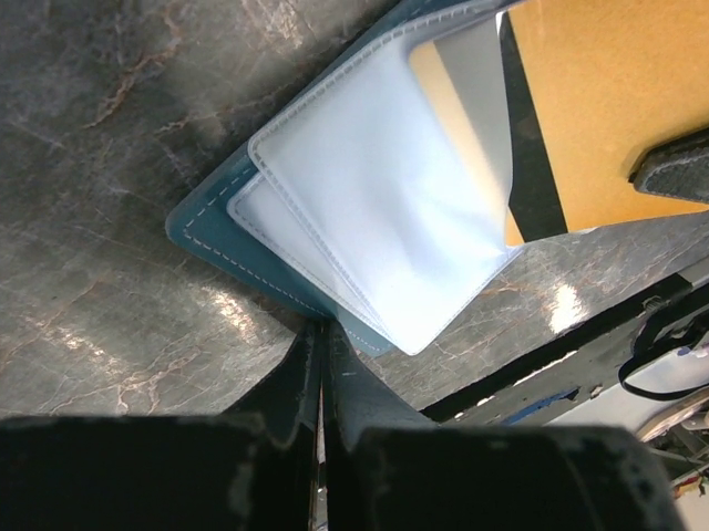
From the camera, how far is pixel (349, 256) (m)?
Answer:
0.12
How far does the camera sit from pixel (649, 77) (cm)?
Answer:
10
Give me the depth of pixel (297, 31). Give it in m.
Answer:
0.08
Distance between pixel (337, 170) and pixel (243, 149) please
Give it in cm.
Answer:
2
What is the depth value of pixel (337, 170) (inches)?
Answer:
4
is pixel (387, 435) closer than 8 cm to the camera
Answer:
yes
